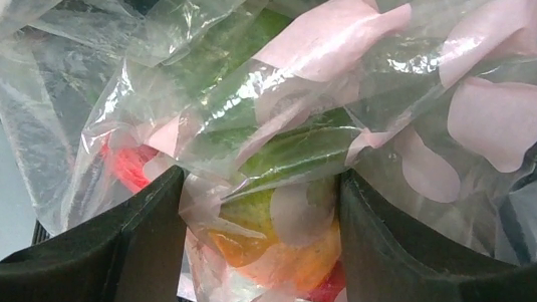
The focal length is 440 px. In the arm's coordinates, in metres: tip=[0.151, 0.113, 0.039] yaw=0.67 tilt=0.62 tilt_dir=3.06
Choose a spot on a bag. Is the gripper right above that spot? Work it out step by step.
Bag: at (409, 64)
Spot straight below the gripper: (264, 176)
Offset right in the image: about 0.043 m
Offset up in the image: about 0.048 m
Image right, in the arm's axes = (cos(yaw), sin(yaw)) = (cos(0.67), sin(0.67)) = (0.784, 0.621)
Image up, in the arm's axes = (-sin(yaw), cos(yaw)) = (-0.621, 0.784)
Move = offset right * image right + offset up * image up = 0.043 * (0.784, 0.621) + 0.048 * (-0.621, 0.784) = (0.004, 0.064) m
New position = tip + move = (0.151, 0.113) + (0.004, 0.064) = (0.155, 0.177) m
Distance to move = sqrt(0.004^2 + 0.064^2) = 0.064 m
Lined up (within 0.02 m)? 0.064 >= 0.02, so no
